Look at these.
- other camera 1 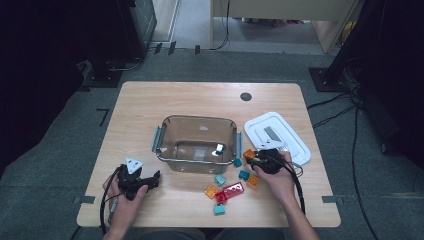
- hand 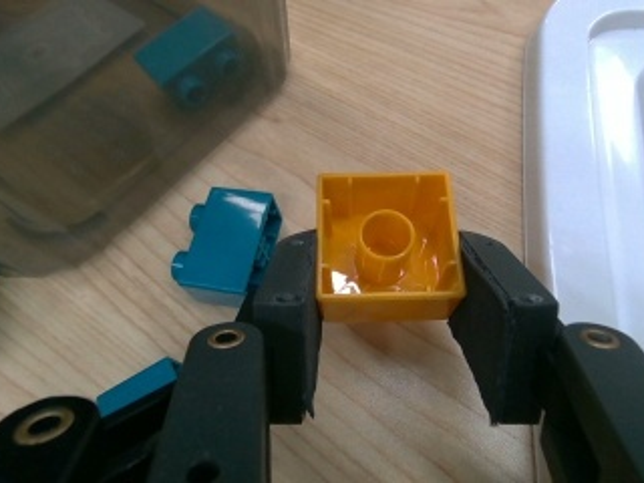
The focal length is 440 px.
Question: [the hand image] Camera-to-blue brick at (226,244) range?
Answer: Around 4.9 inches.

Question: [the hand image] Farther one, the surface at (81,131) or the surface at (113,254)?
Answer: The surface at (113,254).

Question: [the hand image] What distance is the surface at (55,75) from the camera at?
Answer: Around 3.7 inches.

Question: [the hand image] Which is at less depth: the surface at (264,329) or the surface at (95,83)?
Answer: The surface at (264,329).

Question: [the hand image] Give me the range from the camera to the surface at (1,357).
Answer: Around 5.2 inches.

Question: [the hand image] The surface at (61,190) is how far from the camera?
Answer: Around 4.6 inches.

